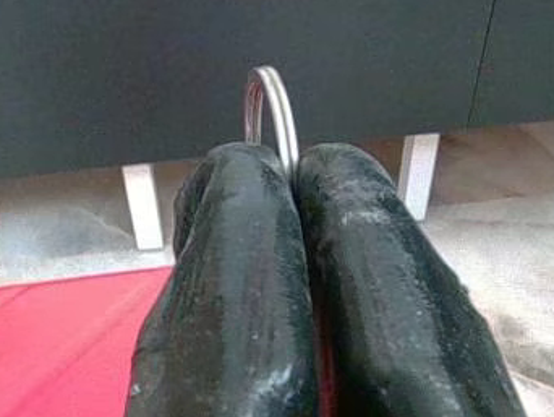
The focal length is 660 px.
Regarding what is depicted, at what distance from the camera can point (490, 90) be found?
2.642 feet

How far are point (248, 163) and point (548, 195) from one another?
3.573 ft

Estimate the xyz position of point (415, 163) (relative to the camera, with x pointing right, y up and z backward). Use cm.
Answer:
(19.8, 6.7, -95.0)

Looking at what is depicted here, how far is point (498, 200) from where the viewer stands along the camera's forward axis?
1063 millimetres

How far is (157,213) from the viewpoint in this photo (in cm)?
94.2

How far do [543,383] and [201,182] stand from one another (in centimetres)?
81.5

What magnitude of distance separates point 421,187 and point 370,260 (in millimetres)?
940

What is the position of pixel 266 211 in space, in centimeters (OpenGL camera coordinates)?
(-0.1, 0.0, -6.8)

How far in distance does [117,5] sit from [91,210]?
1.571ft

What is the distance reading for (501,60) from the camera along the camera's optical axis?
2.569ft

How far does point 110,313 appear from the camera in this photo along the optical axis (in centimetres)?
29.9

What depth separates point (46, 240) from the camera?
1.006 metres

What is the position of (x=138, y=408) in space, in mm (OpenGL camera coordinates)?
(-14, -20, -65)

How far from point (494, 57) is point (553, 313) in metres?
0.352

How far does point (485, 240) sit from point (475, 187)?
0.434 ft

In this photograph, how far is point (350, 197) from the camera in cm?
7.4

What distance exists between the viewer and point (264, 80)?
11.2cm

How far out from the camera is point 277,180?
0.076 m
